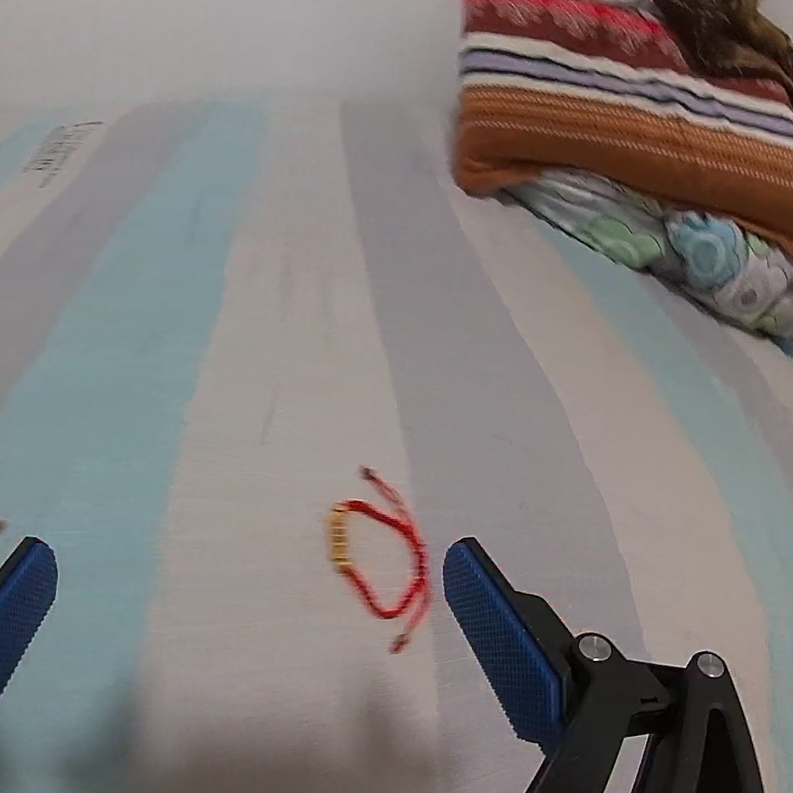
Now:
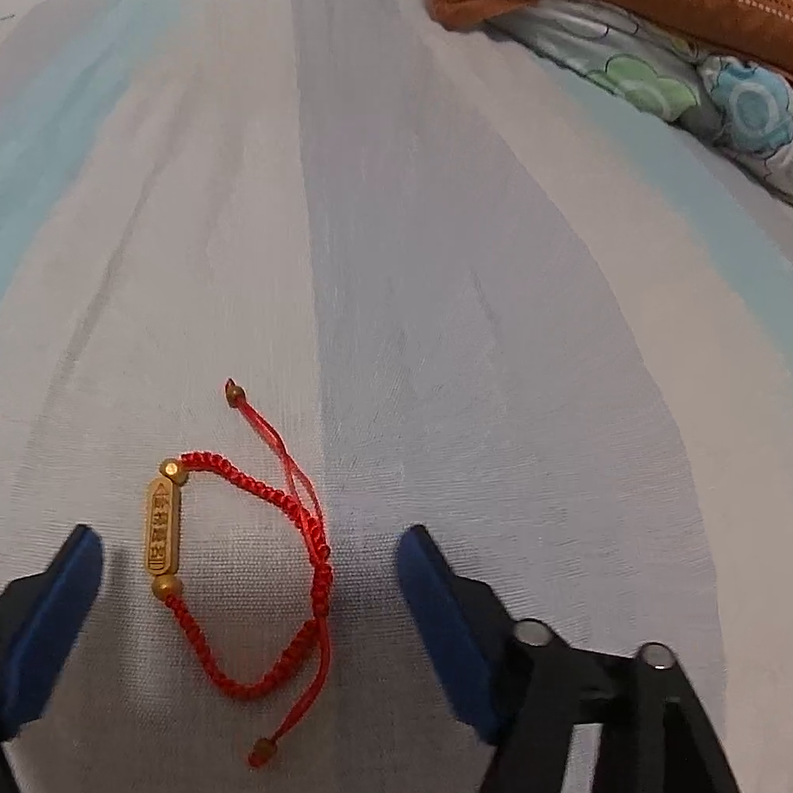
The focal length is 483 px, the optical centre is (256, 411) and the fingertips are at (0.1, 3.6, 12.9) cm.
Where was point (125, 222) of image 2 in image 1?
[268, 356]
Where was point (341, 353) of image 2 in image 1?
[418, 452]
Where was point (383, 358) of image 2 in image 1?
[439, 456]
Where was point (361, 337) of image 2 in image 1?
[427, 443]
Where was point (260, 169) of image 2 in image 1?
[349, 324]
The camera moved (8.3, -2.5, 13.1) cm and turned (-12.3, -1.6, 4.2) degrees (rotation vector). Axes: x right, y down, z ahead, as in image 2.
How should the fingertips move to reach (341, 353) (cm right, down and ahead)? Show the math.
Same point in image 1: (418, 452)
Lens distortion: too large to triangulate
Depth: about 17.2 cm
Right of the camera = (x - centre x) * depth / focal length = (341 - 256) * 17.2 / 483 = 3.0 cm
Down from the camera = (y - centre y) * depth / focal length = (353 - 411) * 17.2 / 483 = -2.1 cm
From the fingertips = (right, down, depth) - fingertips = (3.0, -2.1, 17.2) - (0.1, 3.6, 12.9) = (2.9, -5.7, 4.3) cm
Would closing now pinch that exact spot? no
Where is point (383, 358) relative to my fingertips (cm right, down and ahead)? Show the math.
Same point in image 1: (439, 456)
Lens distortion: too large to triangulate
Depth: about 17.0 cm
Right of the camera = (x - centre x) * depth / focal length = (383 - 256) * 17.0 / 483 = 4.5 cm
Down from the camera = (y - centre y) * depth / focal length = (358 - 411) * 17.0 / 483 = -1.9 cm
From the fingertips = (right, down, depth) - fingertips = (4.5, -1.9, 17.0) - (0.1, 3.6, 12.9) = (4.4, -5.5, 4.1) cm
Would closing now pinch that exact spot? no
